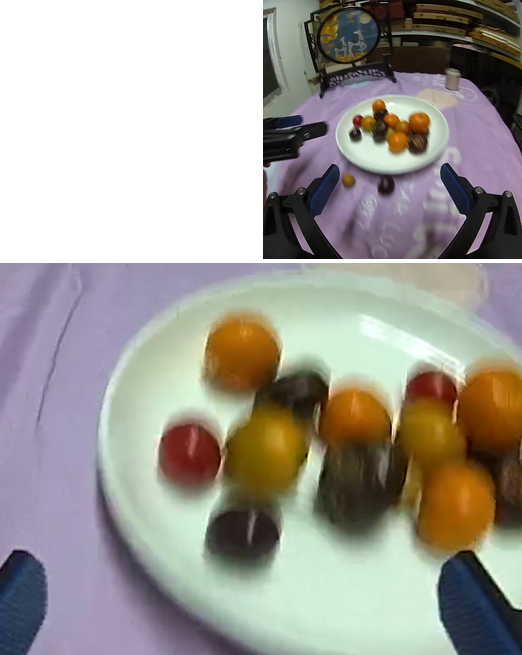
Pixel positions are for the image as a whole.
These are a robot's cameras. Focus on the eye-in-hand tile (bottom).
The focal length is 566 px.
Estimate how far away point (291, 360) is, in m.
0.332
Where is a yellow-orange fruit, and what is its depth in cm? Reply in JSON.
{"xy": [266, 449], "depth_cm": 24.2}
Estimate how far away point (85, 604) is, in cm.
21.6
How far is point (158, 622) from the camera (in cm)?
21.5
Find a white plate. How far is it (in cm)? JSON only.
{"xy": [332, 628], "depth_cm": 21.3}
